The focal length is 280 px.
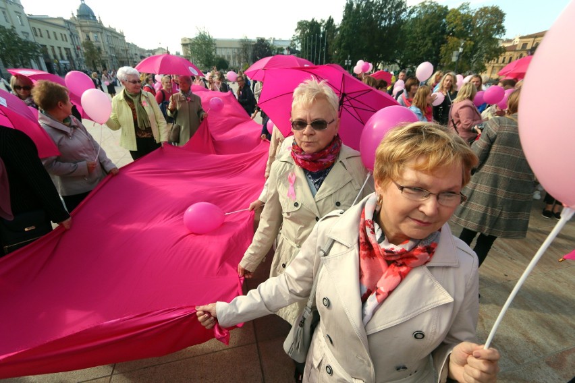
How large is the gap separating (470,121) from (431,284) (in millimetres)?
4297

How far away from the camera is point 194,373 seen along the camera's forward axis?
7.26ft

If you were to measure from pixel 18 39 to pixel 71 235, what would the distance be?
162 feet

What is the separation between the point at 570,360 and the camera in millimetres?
2340

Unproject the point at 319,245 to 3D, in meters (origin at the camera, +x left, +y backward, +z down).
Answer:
(-0.15, -1.29, 0.25)

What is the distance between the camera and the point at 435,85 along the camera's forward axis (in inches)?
337

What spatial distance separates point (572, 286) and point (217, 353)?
4.04 m

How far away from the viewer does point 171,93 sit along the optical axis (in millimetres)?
7703

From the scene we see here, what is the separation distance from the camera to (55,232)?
2525 mm

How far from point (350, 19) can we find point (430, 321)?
52.5 meters

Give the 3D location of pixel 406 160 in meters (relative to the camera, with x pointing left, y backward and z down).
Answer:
(-0.43, -1.00, -0.11)

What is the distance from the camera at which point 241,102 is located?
9.73 m

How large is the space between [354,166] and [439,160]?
937 mm

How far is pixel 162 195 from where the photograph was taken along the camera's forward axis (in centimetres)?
348

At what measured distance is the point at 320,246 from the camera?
4.22 feet

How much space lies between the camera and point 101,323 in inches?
72.1

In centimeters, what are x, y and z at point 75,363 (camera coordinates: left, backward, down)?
(139, -180, 113)

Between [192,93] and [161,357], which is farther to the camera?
[192,93]

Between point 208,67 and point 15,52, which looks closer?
point 15,52

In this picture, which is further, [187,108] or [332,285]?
[187,108]

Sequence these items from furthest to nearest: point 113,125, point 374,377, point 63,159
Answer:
point 113,125, point 63,159, point 374,377

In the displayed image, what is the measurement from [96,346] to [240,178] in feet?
9.28

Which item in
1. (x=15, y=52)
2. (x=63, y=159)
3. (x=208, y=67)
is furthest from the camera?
(x=208, y=67)
